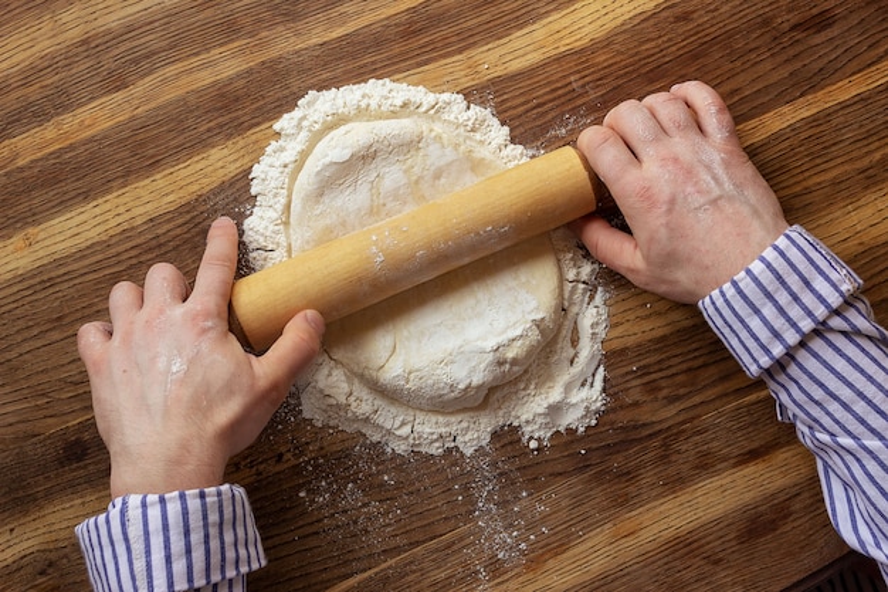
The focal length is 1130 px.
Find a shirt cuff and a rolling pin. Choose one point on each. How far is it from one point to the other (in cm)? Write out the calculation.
Shirt cuff: at (778, 300), depth: about 75.2 cm
Rolling pin: at (414, 246), depth: about 76.9 cm
Difference in the image plane: about 24.6 cm
Depth difference = 76.9 - 75.2 = 1.7 cm
Total distance = sqrt(difference in the image plane^2 + depth difference^2) = sqrt(24.6^2 + 1.7^2) = 24.7 cm
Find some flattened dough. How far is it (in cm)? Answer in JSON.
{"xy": [441, 310], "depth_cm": 81.2}
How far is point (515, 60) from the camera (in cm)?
84.0
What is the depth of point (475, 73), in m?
0.839
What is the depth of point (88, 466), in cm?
81.4
